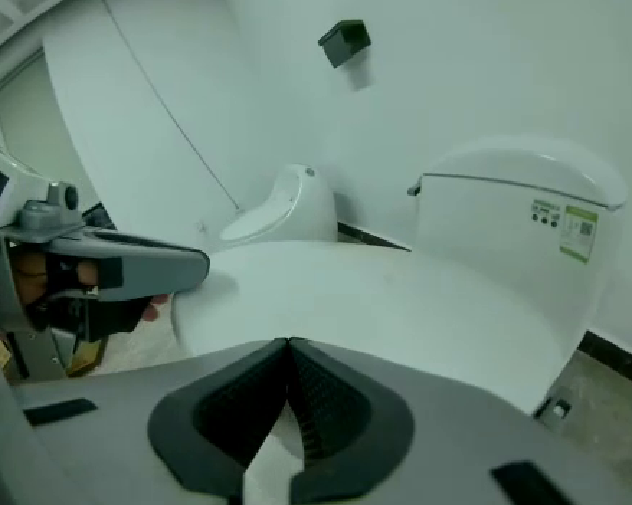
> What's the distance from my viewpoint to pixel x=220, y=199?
approximately 1.593 m
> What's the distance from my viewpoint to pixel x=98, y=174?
approximately 1.080 m
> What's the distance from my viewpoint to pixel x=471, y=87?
approximately 0.436 m
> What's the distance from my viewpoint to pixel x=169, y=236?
approximately 1.504 m
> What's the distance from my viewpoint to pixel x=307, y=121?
approximately 1.210 m
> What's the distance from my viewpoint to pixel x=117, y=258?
approximately 0.099 m
